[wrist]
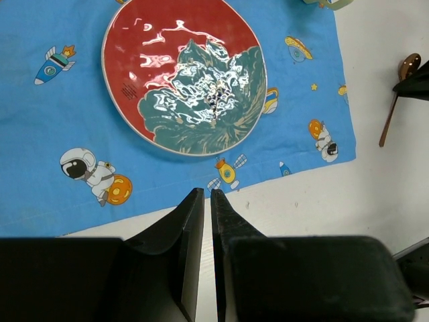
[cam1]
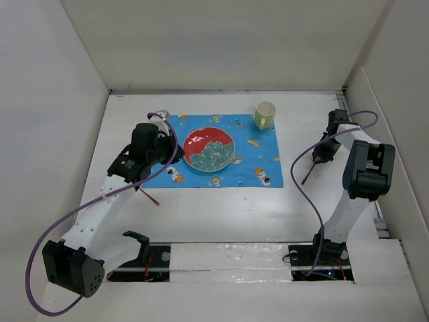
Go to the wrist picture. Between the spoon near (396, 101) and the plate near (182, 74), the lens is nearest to the plate.
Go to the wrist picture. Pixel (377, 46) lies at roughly 50.9 cm from the camera.
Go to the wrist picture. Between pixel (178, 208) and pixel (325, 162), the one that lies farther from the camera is pixel (325, 162).
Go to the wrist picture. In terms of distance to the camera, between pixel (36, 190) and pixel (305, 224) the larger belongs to pixel (305, 224).
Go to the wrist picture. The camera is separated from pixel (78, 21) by 29.6 cm.
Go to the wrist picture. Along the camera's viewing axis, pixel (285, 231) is 41.1 cm out.
